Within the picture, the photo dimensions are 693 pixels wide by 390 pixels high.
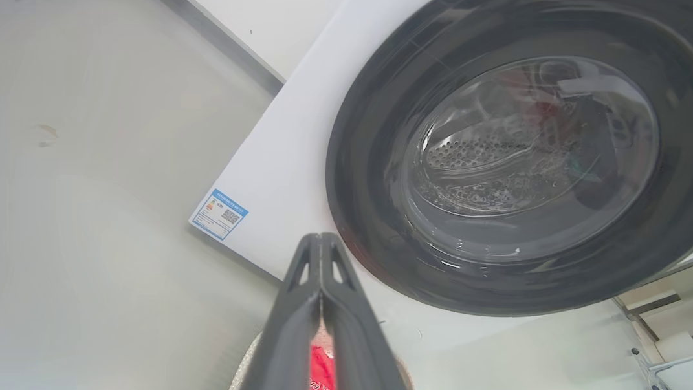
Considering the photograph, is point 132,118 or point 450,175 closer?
point 450,175

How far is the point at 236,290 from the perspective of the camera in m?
0.62

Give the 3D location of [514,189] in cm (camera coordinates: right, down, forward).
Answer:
(24.2, -0.7, 47.0)

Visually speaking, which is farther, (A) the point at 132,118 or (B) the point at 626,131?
(A) the point at 132,118

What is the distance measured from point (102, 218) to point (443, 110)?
1.897 feet

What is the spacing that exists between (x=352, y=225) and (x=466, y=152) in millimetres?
190

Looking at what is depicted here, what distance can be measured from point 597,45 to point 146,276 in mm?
683

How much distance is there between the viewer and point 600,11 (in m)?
0.30

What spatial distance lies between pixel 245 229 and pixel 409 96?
37.4cm

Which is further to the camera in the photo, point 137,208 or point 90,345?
point 137,208

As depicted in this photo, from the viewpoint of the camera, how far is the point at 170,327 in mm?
491

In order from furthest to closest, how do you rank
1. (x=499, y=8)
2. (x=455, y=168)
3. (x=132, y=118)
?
(x=132, y=118), (x=455, y=168), (x=499, y=8)

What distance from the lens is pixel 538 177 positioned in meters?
0.45

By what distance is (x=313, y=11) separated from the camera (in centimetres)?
99.7

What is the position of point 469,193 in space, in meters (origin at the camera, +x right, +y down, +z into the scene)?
(0.183, -0.002, 0.486)

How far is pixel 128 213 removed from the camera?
0.56 meters

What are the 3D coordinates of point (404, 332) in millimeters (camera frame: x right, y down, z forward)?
(130, 311, 697)

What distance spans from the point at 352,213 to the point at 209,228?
0.30 m

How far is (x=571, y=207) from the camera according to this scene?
455 mm

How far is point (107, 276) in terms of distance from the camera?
1.546ft

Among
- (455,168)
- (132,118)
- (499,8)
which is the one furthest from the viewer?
(132,118)

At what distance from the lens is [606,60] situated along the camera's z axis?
1.091 ft

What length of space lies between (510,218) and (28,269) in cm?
71.5
